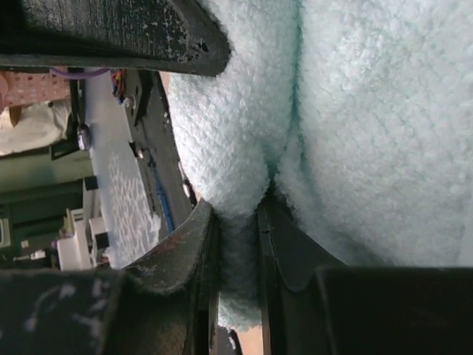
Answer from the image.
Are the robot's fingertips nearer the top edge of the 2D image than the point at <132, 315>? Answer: Yes.
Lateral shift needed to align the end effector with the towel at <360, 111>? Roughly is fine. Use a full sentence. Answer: To be in line with the towel at <360, 111>, the fingertips should slide 3 centimeters to the right.
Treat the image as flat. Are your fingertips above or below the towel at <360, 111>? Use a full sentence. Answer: The fingertips appear below the towel at <360, 111> in the image.
